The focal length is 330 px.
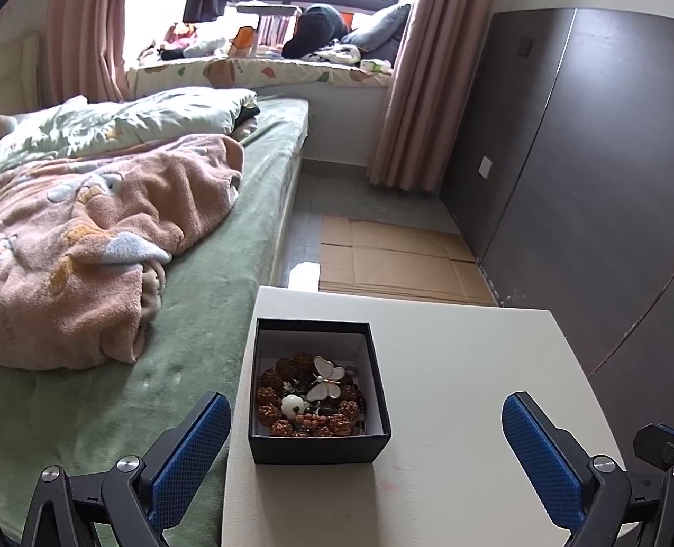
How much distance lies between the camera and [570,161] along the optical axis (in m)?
0.776

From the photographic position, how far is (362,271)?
1.199 m

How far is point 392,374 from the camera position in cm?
32.9

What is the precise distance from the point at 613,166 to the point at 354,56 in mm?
1448

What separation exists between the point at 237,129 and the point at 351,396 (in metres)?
0.836

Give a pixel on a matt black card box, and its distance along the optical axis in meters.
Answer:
[318, 447], 0.215 meters

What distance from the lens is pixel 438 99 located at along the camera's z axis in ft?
4.640

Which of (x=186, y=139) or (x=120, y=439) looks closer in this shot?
(x=120, y=439)

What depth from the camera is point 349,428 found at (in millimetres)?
242

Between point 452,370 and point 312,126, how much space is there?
1.608 m

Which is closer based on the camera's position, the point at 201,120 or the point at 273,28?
the point at 201,120

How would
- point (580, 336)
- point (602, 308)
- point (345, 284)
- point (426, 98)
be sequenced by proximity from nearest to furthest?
point (602, 308) < point (580, 336) < point (345, 284) < point (426, 98)

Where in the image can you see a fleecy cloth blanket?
[76,250]

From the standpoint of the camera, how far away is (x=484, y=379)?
0.333 m

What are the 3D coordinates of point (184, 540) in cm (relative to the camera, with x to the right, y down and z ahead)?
(-12.4, 19.9, 16.6)

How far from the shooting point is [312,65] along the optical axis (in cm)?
143.2

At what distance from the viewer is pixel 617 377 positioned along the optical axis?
534mm

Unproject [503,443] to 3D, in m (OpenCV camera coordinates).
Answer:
(0.168, 0.173, 0.268)

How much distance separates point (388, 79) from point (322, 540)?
5.862 feet
